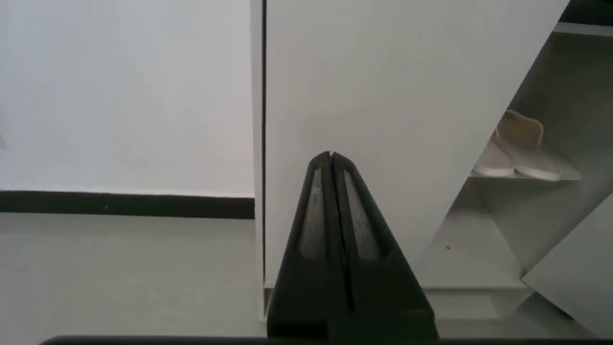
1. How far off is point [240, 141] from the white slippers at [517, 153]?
~47.9 centimeters
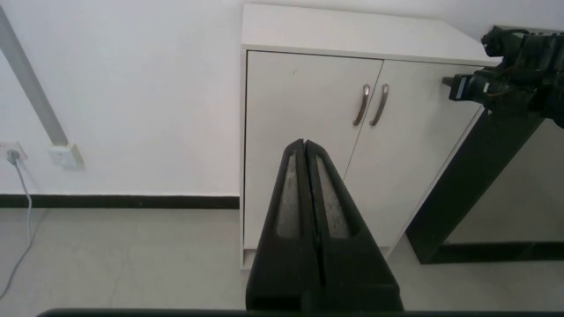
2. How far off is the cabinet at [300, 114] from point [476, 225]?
~73.8 centimeters
